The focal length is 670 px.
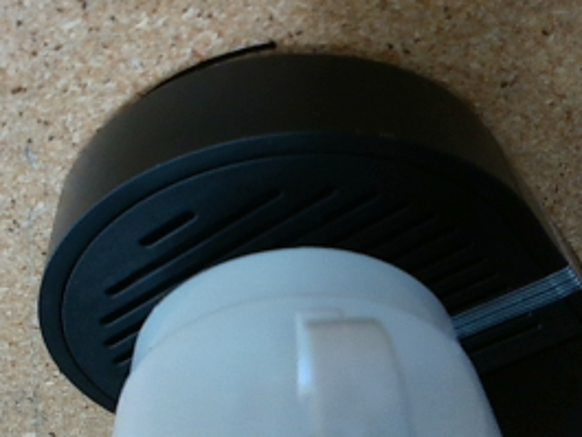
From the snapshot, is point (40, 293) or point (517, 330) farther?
point (517, 330)

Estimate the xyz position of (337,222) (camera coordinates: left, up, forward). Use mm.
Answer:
(-9, -1, 137)

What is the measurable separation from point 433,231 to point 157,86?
2.63 inches

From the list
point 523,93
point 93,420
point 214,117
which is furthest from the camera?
point 93,420

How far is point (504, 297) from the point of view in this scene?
0.16m

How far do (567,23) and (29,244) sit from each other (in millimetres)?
139

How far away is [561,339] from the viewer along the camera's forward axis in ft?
0.56

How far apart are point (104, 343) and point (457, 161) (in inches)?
3.58

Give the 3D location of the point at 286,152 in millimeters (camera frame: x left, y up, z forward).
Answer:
(1, 12, 122)

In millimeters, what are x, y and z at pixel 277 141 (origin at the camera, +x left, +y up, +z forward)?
(2, 14, 121)

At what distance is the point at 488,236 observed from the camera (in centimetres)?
14.3

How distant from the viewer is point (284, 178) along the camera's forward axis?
127mm

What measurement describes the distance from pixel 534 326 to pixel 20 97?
0.431ft

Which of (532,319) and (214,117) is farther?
(532,319)

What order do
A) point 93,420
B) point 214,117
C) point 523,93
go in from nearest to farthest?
1. point 214,117
2. point 523,93
3. point 93,420

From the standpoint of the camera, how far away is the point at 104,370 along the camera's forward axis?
0.543 ft

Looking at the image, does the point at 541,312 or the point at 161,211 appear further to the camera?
the point at 541,312

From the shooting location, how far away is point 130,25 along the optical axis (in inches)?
5.30

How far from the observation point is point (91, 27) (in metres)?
0.13

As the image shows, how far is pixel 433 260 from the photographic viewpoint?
14.7 cm

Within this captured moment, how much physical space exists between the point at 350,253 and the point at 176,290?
0.124 feet

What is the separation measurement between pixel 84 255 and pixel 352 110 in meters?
0.06

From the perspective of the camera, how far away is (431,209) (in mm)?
136
